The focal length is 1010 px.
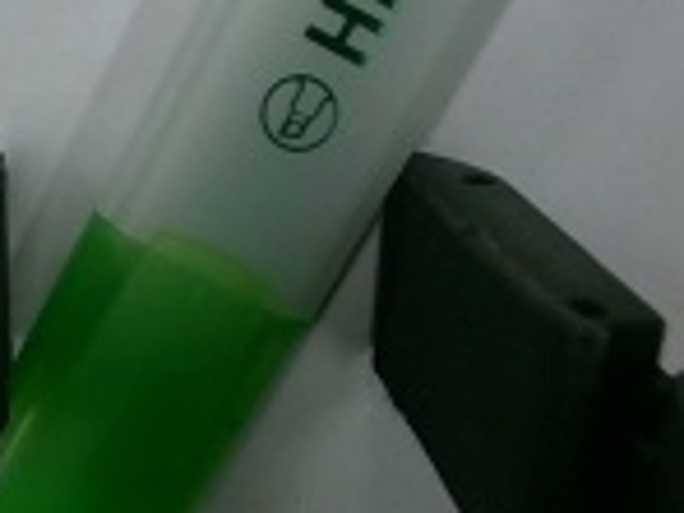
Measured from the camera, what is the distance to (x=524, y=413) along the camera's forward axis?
0.253 ft

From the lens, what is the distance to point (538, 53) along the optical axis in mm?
110

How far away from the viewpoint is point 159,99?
0.10 meters

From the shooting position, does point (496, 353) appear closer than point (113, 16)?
Yes

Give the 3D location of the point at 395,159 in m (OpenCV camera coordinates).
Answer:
(0.004, -0.009, 0.094)

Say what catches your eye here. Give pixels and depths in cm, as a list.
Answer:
- green highlighter [293,94]: 9.5 cm

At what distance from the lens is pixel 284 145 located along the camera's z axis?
9.6cm

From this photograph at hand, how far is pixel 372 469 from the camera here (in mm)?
119

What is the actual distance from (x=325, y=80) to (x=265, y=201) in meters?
0.01

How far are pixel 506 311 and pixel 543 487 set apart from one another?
12 millimetres

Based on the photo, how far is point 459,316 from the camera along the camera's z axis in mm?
84

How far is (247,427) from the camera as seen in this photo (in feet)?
0.35

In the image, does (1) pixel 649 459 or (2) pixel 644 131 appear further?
(2) pixel 644 131

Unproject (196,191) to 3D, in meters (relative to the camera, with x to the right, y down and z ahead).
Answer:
(-0.014, -0.006, 0.097)

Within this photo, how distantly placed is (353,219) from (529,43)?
0.104 ft

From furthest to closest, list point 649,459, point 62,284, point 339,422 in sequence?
point 339,422, point 62,284, point 649,459

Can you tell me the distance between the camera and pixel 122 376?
0.332 feet

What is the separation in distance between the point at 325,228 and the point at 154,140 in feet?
0.06
